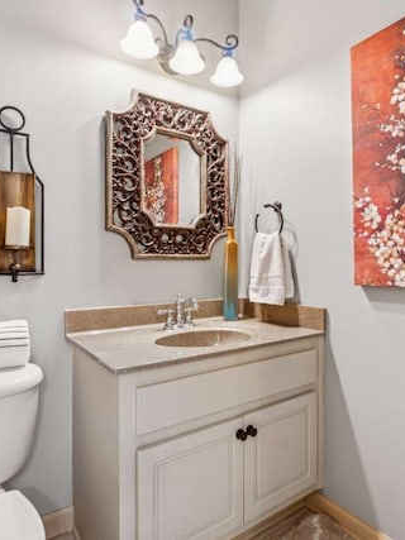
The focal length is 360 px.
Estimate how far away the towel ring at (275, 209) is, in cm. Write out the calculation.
Edges: (278, 201), (278, 232)
True size ~ 15.0 cm
Size in pixels = 232 - 201 = 31 px
Distance = focal length * true size / size in pixels = 360 * 15.0 / 31 = 174.2 cm
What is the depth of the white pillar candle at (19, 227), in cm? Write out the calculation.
Edges: (18, 206), (17, 249)
True size ~ 15.5 cm
Size in pixels = sqrt((18 - 17)**2 + (249 - 206)**2) = 43 px
Distance = focal length * true size / size in pixels = 360 * 15.5 / 43 = 129.8 cm
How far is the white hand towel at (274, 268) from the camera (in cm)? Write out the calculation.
Edges: (273, 232), (271, 305)
True size ~ 33.8 cm
Size in pixels = sqrt((273 - 271)**2 + (305 - 232)**2) = 73 px
Distance = focal length * true size / size in pixels = 360 * 33.8 / 73 = 166.7 cm
